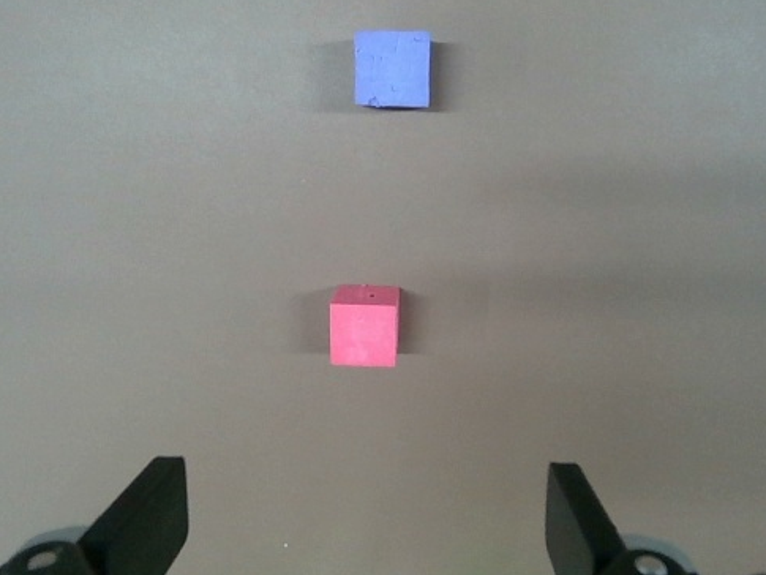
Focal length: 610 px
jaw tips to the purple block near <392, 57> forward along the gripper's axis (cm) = 35
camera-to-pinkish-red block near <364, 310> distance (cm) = 55
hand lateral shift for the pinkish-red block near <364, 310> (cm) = left 3
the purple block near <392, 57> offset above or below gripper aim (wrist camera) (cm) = up 20
